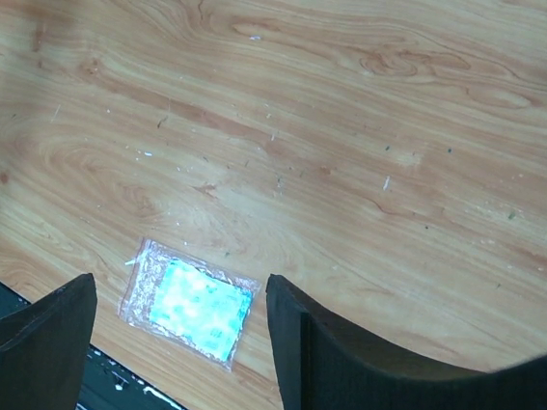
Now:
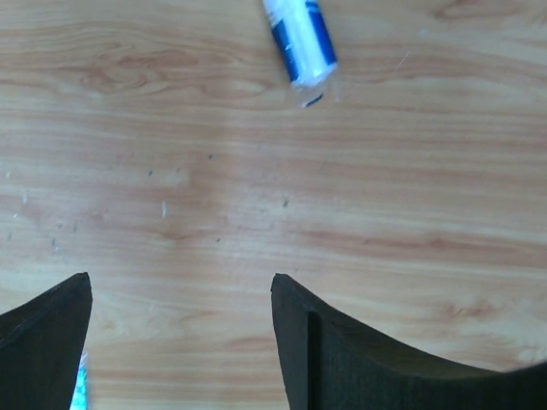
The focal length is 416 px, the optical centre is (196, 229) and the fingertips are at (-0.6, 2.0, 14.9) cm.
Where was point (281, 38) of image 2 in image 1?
out of view
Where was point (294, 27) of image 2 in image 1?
out of view
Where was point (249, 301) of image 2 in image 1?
[434, 298]
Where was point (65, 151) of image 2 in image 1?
[322, 110]
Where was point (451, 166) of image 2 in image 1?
out of view
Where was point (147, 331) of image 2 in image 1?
[323, 287]
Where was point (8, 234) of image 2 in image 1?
[246, 161]
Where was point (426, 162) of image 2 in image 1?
out of view
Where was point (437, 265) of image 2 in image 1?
out of view
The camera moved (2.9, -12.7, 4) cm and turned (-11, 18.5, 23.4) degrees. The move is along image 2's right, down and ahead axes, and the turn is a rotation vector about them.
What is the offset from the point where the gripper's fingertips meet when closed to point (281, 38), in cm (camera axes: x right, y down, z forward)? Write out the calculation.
Match in image 1: out of view, so can't triangulate
Depth ≈ 26.2 cm
Right of the camera = (x - centre x) × depth / focal length = (281 - 196) × 26.2 / 416 = 5.4 cm
Down from the camera = (y - centre y) × depth / focal length = (38 - 229) × 26.2 / 416 = -12.0 cm
Offset = (right, down, depth) - fingertips = (5.4, -12.0, 26.2) - (-0.6, 2.0, 14.9) = (6.0, -14.0, 11.3) cm
Would closing now pinch that exact spot? no
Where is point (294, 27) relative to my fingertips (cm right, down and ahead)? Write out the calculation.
Match in image 1: out of view, so can't triangulate
Depth ≈ 25.5 cm
Right of the camera = (x - centre x) × depth / focal length = (294 - 196) × 25.5 / 416 = 6.0 cm
Down from the camera = (y - centre y) × depth / focal length = (27 - 229) × 25.5 / 416 = -12.4 cm
Offset = (right, down, depth) - fingertips = (6.0, -12.4, 25.5) - (-0.6, 2.0, 14.9) = (6.6, -14.4, 10.6) cm
Would closing now pinch that exact spot? no
